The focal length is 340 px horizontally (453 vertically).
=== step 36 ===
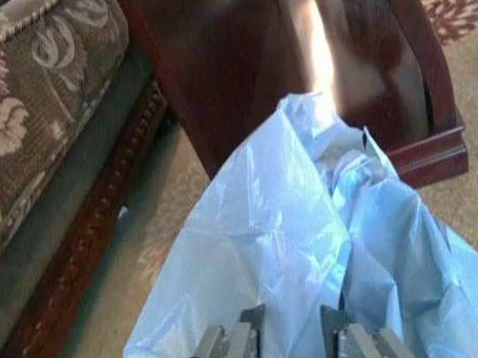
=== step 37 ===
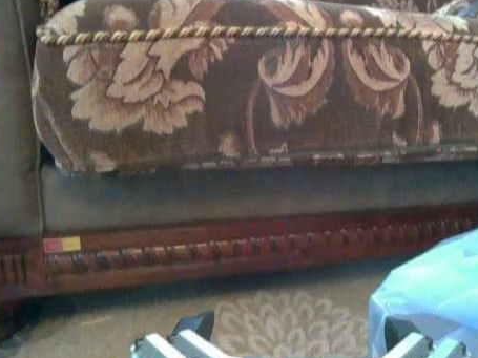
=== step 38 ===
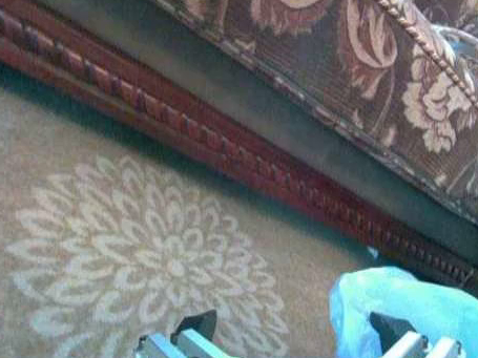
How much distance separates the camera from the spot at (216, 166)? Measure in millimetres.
675

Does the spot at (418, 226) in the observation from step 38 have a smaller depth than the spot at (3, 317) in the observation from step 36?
nope

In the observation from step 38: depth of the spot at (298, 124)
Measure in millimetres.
684

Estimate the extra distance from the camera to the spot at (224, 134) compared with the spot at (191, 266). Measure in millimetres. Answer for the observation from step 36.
409

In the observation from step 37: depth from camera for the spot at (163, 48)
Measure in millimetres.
545

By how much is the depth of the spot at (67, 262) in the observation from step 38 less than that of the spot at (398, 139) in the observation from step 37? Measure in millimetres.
136

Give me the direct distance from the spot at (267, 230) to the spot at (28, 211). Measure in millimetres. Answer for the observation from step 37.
416

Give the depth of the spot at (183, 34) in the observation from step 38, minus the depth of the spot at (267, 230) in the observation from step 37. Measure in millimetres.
-101

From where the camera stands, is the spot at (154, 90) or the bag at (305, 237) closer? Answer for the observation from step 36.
bag at (305, 237)

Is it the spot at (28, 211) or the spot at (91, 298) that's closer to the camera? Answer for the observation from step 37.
spot at (28, 211)

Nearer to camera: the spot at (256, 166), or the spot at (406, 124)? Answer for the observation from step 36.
spot at (256, 166)

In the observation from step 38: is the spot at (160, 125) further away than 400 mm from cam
yep

